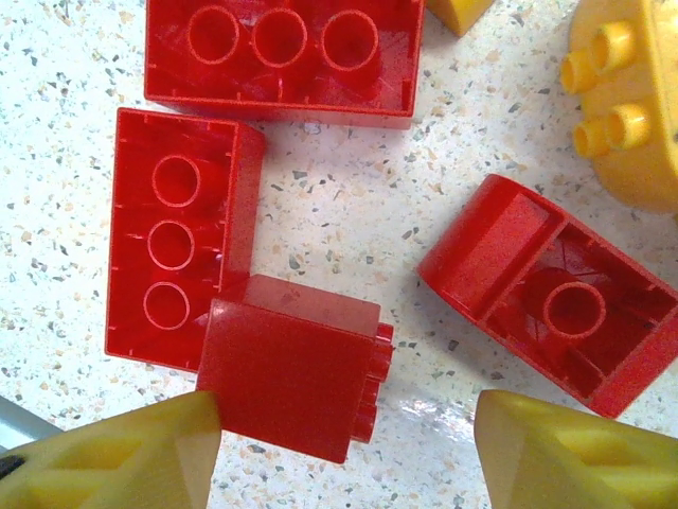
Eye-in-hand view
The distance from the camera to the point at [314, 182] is 0.118 m.
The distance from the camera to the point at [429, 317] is 0.119 m.
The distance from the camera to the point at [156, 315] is 0.108 m.
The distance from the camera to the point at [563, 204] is 0.110 m.
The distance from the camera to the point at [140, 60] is 0.121 m.
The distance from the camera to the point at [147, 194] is 0.111 m.
